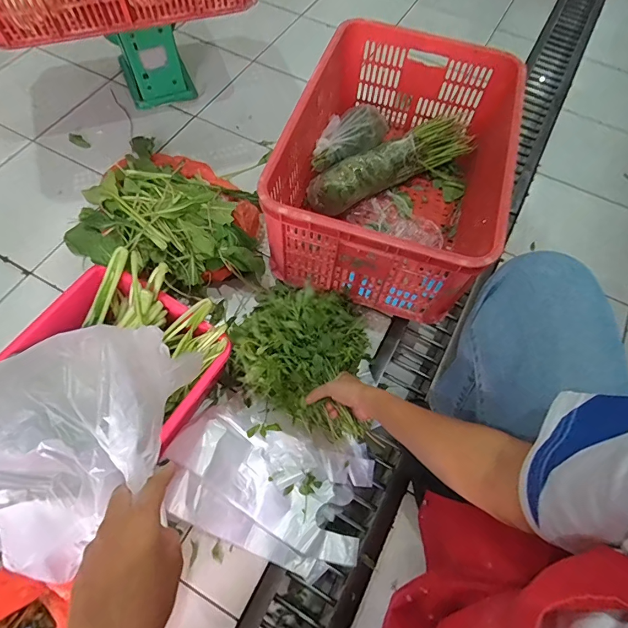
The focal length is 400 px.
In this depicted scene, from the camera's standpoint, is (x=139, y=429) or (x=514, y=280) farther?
(x=514, y=280)

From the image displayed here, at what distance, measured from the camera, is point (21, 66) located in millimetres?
1228

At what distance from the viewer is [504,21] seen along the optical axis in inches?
59.78

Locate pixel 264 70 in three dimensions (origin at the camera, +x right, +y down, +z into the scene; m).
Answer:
(-0.154, -0.759, 1.248)

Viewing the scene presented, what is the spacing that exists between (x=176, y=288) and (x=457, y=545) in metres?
0.669

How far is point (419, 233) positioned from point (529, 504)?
0.716m

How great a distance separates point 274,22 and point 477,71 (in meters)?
0.786

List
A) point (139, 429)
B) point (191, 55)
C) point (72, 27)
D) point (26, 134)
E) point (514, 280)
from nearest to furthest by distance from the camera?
point (139, 429), point (514, 280), point (72, 27), point (26, 134), point (191, 55)

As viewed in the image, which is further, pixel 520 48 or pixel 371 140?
pixel 520 48

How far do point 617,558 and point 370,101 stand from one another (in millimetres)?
1131

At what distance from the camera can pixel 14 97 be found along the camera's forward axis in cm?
115.2

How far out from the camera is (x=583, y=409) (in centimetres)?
34.9

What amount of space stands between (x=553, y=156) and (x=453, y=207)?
0.461 meters

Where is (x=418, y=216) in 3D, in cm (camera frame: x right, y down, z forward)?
(26.0, -24.2, 99.1)

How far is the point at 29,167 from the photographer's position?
3.406 feet

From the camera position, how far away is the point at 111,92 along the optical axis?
1174 millimetres

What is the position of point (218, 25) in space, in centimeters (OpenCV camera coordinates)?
(-31.2, -94.5, 131.1)

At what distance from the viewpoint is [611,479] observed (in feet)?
0.883

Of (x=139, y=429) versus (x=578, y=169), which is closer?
(x=139, y=429)

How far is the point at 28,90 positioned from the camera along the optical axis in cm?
117.1

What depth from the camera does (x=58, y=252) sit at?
916 millimetres

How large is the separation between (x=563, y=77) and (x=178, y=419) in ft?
5.137

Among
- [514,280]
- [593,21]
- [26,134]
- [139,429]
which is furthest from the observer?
[593,21]
